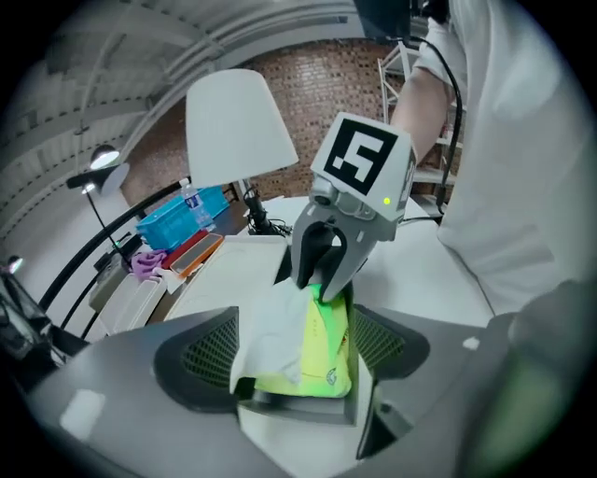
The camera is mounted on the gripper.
The straight-line distance between the white tissue at pixel (269, 336) and the green pack at pixel (328, 355) is 62 mm.
The straight-line distance between the spot at pixel (329, 180) and the spot at pixel (224, 277) is 200 mm.
Seen from the camera, the white tissue at pixel (269, 336) lies at a depth of 123 mm.
The spot at pixel (218, 154) lies at a distance from the spot at pixel (167, 236) of about 478 mm.
The spot at pixel (224, 277) appears at a camera distance of 200 mm.
The range from the camera to the spot at pixel (263, 203) is 653 mm.
The distance from the camera to the green pack at pixel (328, 355) is 110 mm.
The distance from the camera to the spot at pixel (237, 239) is 270 mm.
